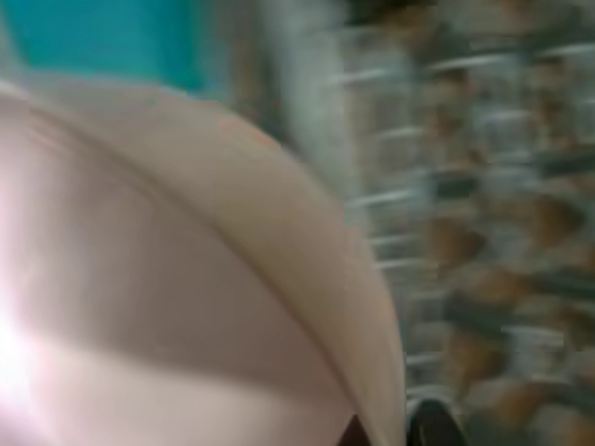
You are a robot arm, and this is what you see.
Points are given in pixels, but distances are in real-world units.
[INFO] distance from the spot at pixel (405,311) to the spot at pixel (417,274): 0.017 meters.
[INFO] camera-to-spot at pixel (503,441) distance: 0.279 meters.
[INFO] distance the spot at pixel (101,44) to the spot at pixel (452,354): 0.193 meters.
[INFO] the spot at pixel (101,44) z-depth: 0.260 meters.
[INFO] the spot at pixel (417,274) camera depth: 0.276 meters.
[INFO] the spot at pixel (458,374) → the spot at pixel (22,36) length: 0.223 meters.
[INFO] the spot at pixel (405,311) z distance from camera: 0.274 meters.
